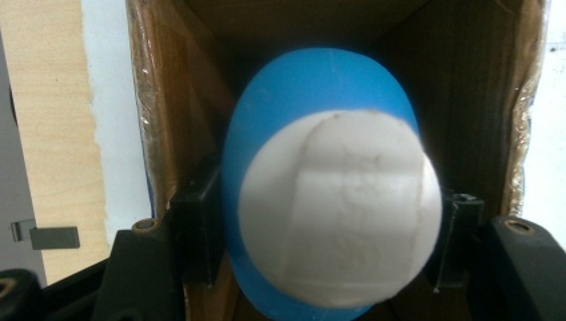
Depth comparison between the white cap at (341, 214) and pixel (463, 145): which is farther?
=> pixel (463, 145)
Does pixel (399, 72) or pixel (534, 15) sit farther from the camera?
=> pixel (399, 72)
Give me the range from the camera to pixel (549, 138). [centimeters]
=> approximately 23.5 cm
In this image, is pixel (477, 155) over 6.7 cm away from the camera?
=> yes
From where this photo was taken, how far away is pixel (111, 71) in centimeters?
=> approximately 23.6 cm
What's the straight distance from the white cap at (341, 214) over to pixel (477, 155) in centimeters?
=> approximately 5.7 cm
